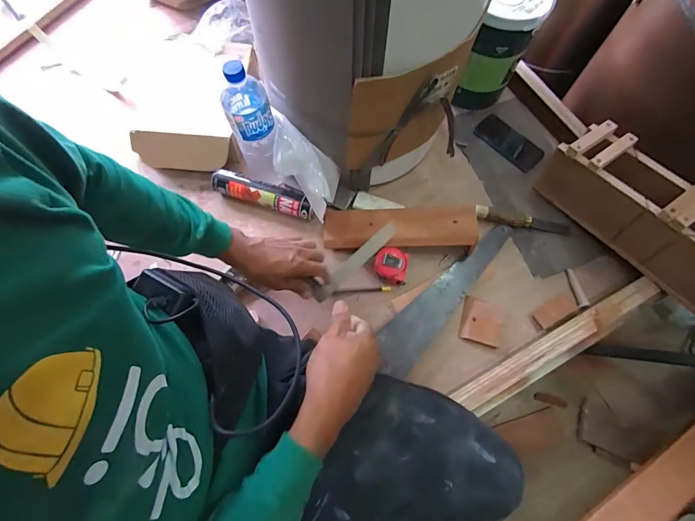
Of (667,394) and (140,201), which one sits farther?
(667,394)

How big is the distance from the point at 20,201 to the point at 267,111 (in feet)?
1.51

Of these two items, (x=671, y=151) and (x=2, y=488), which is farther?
(x=671, y=151)

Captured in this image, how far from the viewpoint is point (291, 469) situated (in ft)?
1.06

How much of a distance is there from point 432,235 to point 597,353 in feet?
2.11

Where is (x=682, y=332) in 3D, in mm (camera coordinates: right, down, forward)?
(916, 197, 941)

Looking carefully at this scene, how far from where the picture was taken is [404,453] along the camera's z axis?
0.43 meters

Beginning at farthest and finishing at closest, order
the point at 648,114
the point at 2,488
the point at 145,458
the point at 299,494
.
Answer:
the point at 648,114 > the point at 299,494 > the point at 145,458 > the point at 2,488

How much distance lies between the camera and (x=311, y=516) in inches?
15.87

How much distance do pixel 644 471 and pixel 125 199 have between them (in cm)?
88.9

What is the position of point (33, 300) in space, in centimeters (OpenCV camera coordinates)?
(-14.9, 1.9, 16.4)

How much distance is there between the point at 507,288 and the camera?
0.65 meters

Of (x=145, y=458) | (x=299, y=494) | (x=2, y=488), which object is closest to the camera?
(x=2, y=488)

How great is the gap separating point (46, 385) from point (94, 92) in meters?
1.00

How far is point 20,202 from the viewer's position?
0.16m

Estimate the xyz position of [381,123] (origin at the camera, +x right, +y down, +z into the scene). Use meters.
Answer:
(0.055, -0.217, 0.548)

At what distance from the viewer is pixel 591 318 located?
0.58m

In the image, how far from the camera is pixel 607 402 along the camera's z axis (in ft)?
2.99

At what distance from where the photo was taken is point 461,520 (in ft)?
1.39

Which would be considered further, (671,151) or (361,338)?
(671,151)

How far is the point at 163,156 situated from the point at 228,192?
0.486 ft

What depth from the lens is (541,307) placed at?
635 mm

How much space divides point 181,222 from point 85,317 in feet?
0.89
